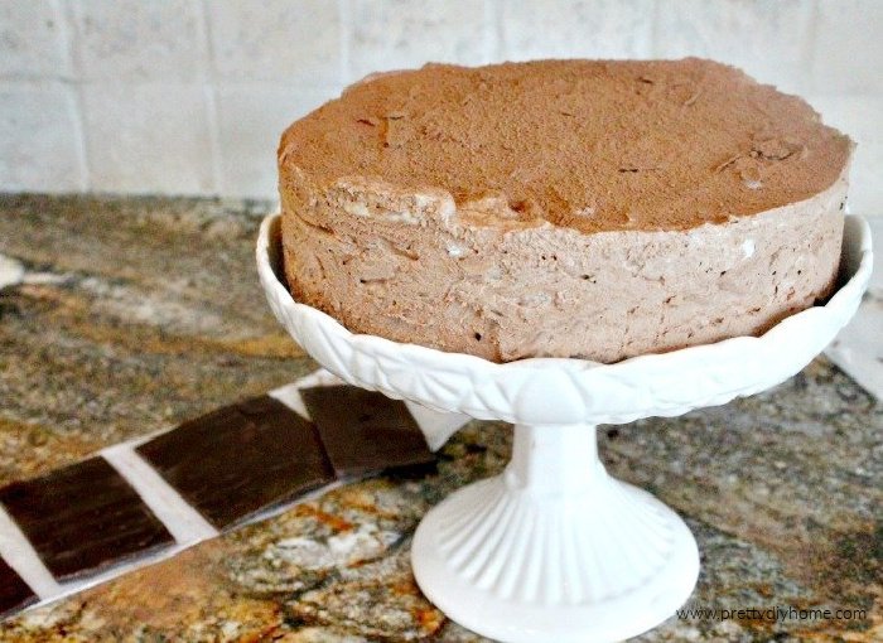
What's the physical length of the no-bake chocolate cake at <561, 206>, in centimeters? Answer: 20.8 cm
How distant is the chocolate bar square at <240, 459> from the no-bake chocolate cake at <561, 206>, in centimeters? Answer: 25.3 cm
